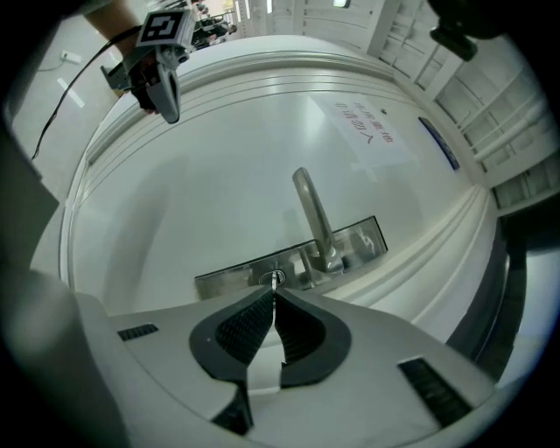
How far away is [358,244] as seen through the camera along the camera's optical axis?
20.7cm

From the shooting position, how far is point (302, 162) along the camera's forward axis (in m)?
0.25

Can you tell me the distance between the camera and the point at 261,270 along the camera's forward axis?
0.19 metres

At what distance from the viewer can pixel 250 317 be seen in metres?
0.07

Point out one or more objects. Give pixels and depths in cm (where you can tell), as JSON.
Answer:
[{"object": "steel lock plate", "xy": [229, 277], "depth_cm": 19.1}, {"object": "thin key", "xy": [274, 281]}, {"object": "lever handle", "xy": [312, 211], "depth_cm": 15.0}]

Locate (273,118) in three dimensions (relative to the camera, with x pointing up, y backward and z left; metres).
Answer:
(0.261, -0.282, 0.016)

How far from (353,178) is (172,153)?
0.43m

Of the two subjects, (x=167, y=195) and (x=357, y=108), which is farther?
(x=357, y=108)

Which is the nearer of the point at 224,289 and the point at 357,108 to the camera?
the point at 224,289

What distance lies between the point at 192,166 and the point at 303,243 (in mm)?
282

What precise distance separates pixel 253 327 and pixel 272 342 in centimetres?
11.9

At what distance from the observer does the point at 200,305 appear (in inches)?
2.40

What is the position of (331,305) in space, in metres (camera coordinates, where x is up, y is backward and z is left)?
(-0.049, -0.066, -0.030)

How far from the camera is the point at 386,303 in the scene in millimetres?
147

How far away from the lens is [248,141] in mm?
262

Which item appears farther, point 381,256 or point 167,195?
point 167,195

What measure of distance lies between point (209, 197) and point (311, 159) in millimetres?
213

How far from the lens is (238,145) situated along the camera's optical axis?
25.9 cm
